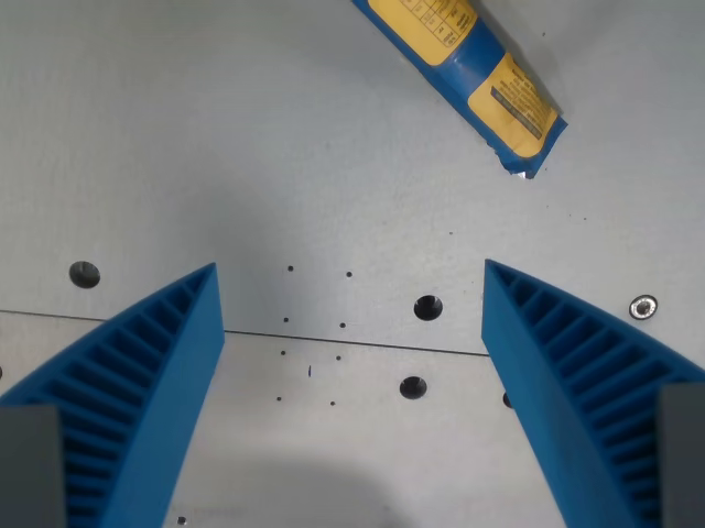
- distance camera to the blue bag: 33 centimeters
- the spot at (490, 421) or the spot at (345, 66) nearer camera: the spot at (345, 66)
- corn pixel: not visible
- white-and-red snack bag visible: false
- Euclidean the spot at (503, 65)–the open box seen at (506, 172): not in view
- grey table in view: true
